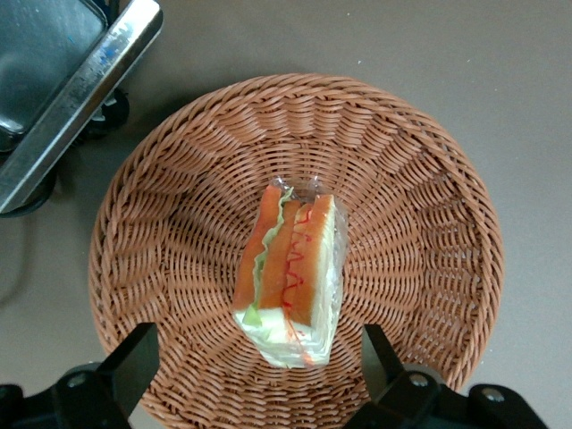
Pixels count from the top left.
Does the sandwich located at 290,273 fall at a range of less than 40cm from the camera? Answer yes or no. yes
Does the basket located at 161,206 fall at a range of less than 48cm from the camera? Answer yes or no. yes
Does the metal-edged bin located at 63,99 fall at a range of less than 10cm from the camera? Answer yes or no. no
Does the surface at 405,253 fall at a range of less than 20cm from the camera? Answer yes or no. no
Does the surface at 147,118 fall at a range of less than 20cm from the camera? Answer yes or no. no
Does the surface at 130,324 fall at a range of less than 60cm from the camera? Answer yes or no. yes
